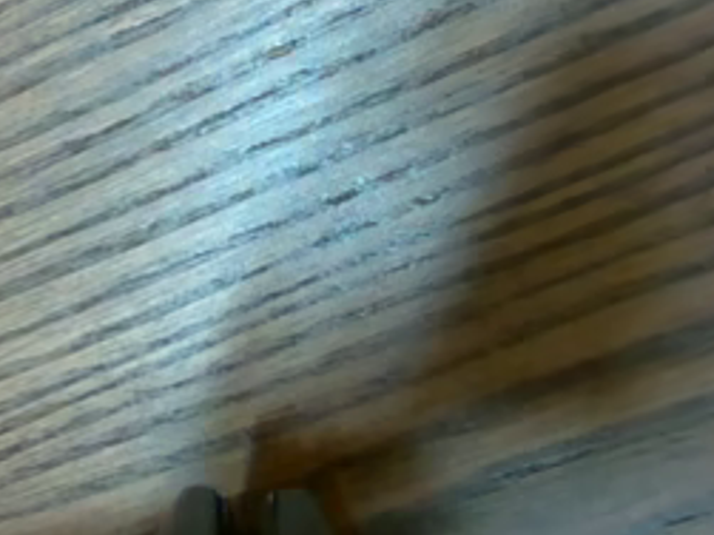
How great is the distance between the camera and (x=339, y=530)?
4.65 inches

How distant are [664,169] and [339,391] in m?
0.045

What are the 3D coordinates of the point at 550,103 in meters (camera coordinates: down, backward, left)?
(-0.018, -0.106, -0.021)

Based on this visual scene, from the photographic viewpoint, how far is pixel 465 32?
0.105m

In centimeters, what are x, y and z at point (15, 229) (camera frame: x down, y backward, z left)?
(-0.5, -11.6, 4.4)

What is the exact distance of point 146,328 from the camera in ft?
0.381

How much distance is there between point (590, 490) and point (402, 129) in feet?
0.156

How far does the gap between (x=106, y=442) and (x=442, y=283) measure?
1.91 inches

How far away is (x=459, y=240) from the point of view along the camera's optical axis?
4.32 inches

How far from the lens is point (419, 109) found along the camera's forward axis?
10.8 centimetres

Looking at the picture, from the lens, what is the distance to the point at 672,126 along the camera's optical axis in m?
0.105

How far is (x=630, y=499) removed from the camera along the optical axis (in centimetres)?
11.3

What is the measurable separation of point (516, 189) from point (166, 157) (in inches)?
1.65

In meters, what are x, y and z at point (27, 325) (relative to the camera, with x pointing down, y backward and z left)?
(0.008, -0.118, 0.043)

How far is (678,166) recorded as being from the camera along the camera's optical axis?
106 mm

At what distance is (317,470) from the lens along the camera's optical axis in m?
0.117

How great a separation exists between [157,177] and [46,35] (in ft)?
0.075
